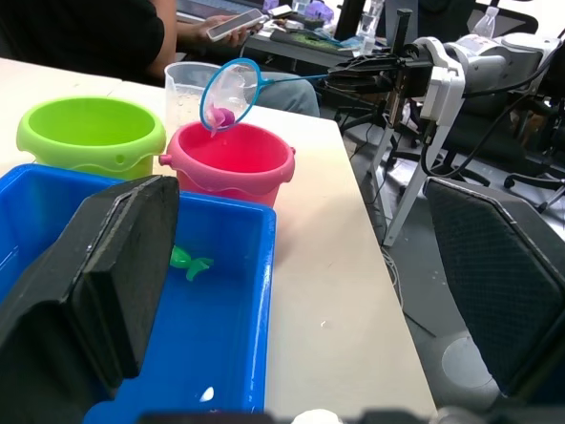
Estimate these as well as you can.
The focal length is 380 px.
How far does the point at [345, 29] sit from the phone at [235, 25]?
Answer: About 15.4 in.
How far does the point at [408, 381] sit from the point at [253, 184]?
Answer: About 7.4 in.
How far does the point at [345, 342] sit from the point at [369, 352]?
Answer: About 0.8 in.
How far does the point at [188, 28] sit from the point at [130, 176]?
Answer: About 34.6 in.
